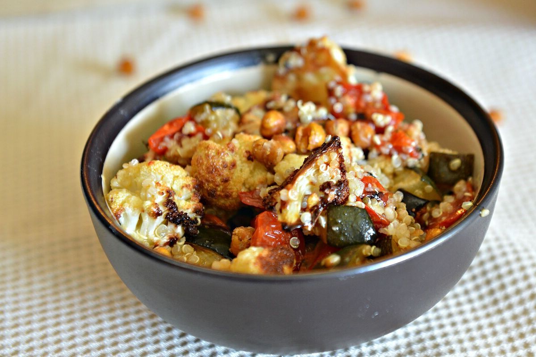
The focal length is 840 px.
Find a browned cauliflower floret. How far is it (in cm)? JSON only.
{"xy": [155, 201], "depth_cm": 26.6}
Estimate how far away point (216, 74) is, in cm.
32.7
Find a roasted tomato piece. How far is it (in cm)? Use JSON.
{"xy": [171, 132], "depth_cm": 29.9}
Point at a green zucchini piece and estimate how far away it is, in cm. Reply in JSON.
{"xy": [416, 184], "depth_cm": 28.2}
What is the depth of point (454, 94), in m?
0.303
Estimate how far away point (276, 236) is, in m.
0.254
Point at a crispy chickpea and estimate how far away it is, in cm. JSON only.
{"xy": [267, 152], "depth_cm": 27.4}
